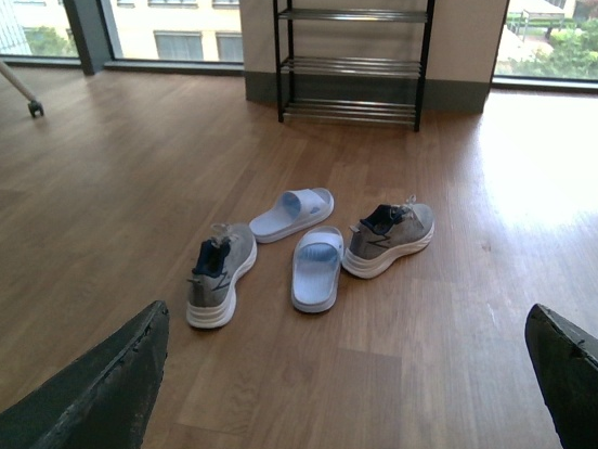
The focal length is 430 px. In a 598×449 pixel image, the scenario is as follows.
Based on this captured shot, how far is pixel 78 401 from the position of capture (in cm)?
6.9

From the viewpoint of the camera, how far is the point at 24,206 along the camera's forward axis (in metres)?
1.088

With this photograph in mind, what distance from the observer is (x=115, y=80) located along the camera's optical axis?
2.004 m

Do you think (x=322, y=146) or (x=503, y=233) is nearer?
(x=503, y=233)

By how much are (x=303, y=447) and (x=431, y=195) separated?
0.736m

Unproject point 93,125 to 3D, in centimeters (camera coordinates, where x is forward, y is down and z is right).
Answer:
(155.5, -35.6, -73.5)

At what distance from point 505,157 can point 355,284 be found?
778 millimetres

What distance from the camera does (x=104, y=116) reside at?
1.619 metres

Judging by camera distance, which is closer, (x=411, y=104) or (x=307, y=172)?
(x=307, y=172)

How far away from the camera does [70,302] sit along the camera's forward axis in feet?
2.678

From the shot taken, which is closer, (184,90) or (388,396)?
(388,396)

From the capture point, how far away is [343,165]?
128.4 centimetres

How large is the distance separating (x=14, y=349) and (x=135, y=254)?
27.9cm

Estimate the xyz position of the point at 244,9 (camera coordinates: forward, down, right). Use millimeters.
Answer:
(1514, -762, -193)

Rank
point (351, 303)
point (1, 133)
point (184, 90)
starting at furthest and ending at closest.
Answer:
point (184, 90) → point (1, 133) → point (351, 303)

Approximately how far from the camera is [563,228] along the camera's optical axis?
3.255 feet

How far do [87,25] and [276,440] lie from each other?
214.7cm

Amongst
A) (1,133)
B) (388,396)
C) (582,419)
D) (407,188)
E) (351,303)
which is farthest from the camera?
(1,133)

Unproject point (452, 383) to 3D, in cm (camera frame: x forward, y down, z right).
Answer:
(65.6, 24.4, 23.6)

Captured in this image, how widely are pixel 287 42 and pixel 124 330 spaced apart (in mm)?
1597

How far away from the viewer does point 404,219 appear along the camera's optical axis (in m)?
0.843

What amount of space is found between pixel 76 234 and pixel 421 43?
3.992ft

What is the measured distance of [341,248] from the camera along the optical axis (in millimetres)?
871
